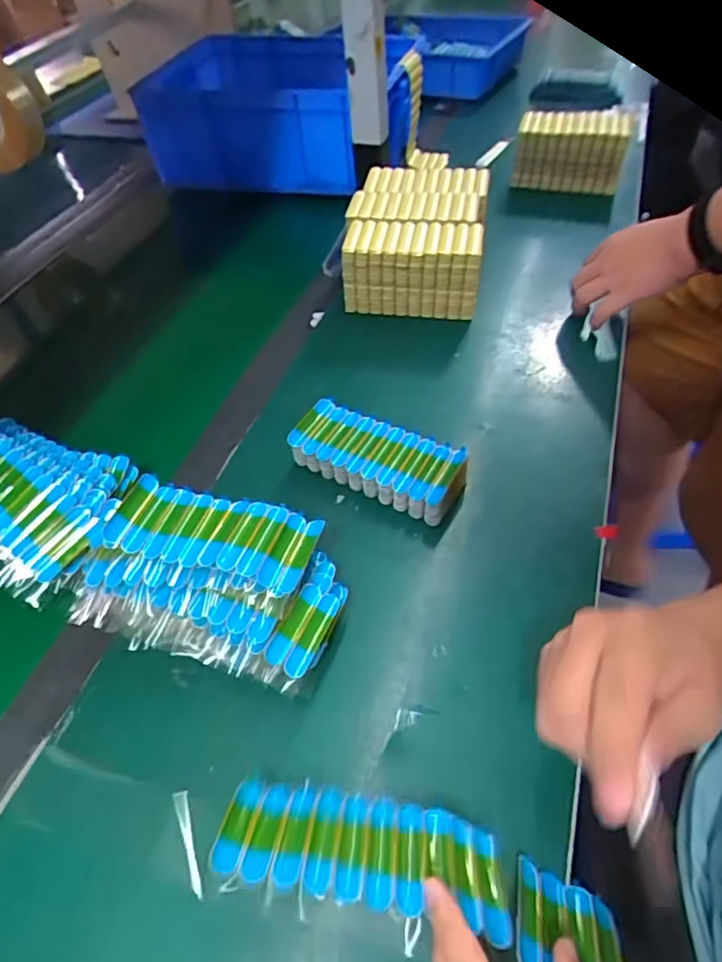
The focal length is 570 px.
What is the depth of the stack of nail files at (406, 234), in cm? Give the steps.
Opposite edges: (414, 168), (414, 317)
Actual size ≈ 19.0 cm
Apparent size = 317 - 168 = 149 px
Distance = focal length × actual size / apparent size = 570 × 19.0 / 149 = 72.7 cm
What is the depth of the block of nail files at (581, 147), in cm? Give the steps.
Opposite edges: (516, 137), (632, 136)
Actual size ≈ 17.9 cm
Apparent size = √((632 - 516)² + (137 - 136)²) = 116 px
Distance = focal length × actual size / apparent size = 570 × 17.9 / 116 = 88.0 cm
